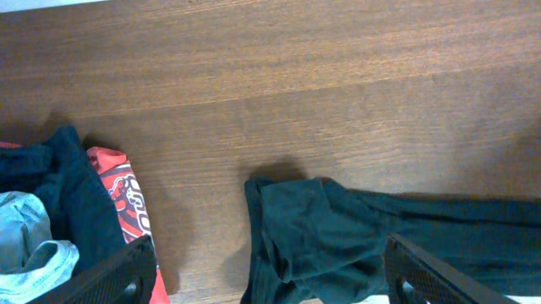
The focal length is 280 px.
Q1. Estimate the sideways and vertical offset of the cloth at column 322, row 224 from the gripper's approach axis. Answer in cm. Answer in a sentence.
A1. Move the gripper 5.9 centimetres to the right and 13.9 centimetres down.

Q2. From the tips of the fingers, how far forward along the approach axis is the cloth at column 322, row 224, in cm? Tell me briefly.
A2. Roughly 17.5 centimetres.

